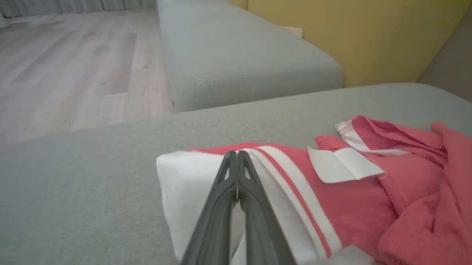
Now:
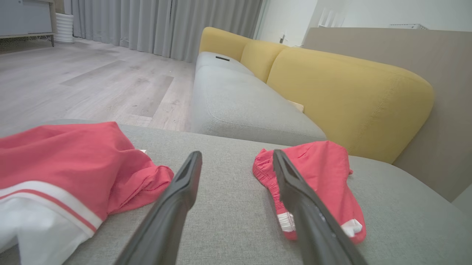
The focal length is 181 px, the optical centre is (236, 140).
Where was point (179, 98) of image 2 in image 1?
[150, 59]
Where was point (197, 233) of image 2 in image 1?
out of view
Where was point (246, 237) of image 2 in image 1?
out of view
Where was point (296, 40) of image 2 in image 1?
out of view
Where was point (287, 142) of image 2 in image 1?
[295, 86]
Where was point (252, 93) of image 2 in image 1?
[234, 29]
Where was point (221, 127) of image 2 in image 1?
[208, 89]
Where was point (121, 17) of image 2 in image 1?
out of view
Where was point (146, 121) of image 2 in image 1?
[122, 99]
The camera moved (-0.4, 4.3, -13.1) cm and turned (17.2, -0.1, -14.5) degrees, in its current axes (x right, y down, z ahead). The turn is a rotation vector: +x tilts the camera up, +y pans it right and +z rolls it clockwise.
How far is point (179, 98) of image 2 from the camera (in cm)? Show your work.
Match in image 1: (150, 59)
Lens distortion: small
With the camera's turn undone = (150, 59) rotated by (-17.2, 0.1, 14.5) degrees = (173, 101)
Shift in x = 173 - 179 = -6 px, too small to triangulate
Depth ~ 160.4 cm
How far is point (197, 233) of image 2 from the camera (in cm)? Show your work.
Match in image 1: out of view, so can't triangulate
Depth ~ 20.8 cm
